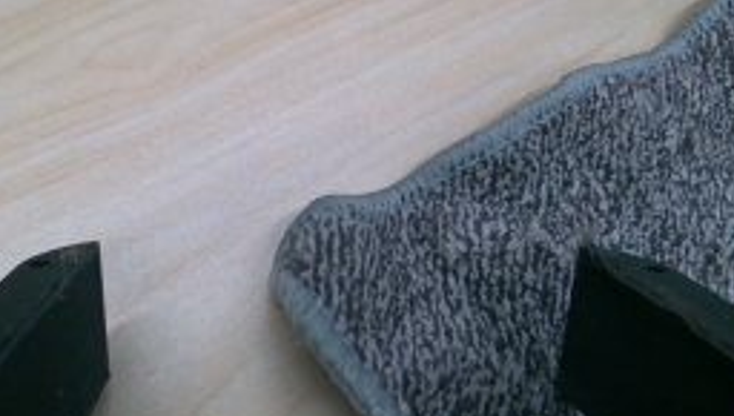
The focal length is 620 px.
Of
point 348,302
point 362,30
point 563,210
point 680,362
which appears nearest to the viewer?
point 680,362

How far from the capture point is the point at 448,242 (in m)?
0.11

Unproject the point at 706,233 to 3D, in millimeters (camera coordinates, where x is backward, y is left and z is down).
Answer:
(-123, -61, 5)

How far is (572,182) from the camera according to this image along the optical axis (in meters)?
0.12

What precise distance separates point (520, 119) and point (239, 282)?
0.235 feet

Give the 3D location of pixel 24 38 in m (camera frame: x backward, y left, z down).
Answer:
(-0.130, 0.075, -0.037)

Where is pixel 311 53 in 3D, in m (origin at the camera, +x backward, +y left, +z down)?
(-0.144, 0.013, -0.035)

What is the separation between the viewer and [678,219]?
123mm

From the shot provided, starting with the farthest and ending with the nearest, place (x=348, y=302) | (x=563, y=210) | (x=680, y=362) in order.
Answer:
1. (x=563, y=210)
2. (x=348, y=302)
3. (x=680, y=362)

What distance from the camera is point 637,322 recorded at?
8.0 cm

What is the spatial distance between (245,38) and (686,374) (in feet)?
0.36

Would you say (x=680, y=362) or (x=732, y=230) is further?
(x=732, y=230)

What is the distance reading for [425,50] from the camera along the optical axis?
152 mm

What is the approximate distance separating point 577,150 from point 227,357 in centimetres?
7.8

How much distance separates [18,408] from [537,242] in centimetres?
8.3

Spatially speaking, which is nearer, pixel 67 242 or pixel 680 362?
pixel 680 362

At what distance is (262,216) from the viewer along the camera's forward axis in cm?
12.1

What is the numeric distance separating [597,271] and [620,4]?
0.11 m

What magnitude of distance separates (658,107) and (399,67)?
5.5 centimetres

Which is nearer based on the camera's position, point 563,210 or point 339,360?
point 339,360

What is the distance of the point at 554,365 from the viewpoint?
3.88 inches

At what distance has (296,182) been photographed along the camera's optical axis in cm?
12.7

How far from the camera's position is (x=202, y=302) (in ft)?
0.36
